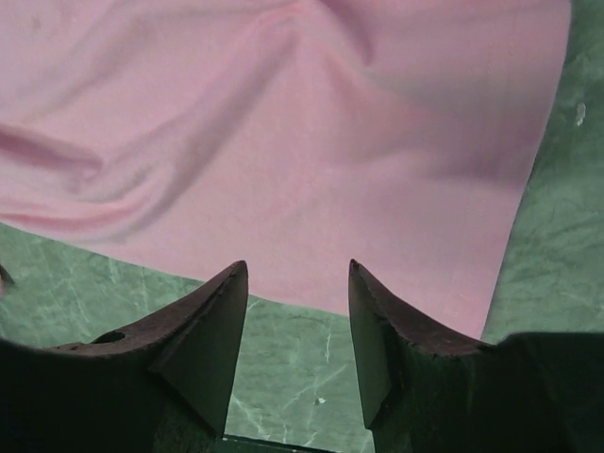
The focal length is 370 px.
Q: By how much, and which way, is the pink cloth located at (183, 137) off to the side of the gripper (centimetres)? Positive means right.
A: -6.9
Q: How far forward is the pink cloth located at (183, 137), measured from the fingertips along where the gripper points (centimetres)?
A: 9.5
